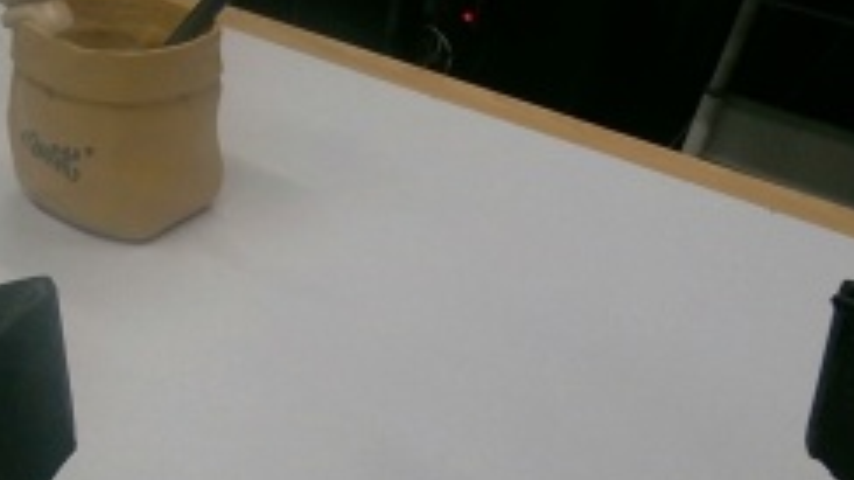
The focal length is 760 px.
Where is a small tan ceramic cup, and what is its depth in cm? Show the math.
Pixel: (117, 148)
Opposite edges: (8, 115), (215, 115)
Apparent size = 215 - 8 = 207 px
True size: about 7.8 cm
Depth = focal length * true size / apparent size = 760 * 7.8 / 207 = 28.6 cm
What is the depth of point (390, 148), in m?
0.40
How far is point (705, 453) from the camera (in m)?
0.24
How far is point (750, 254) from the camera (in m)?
0.35
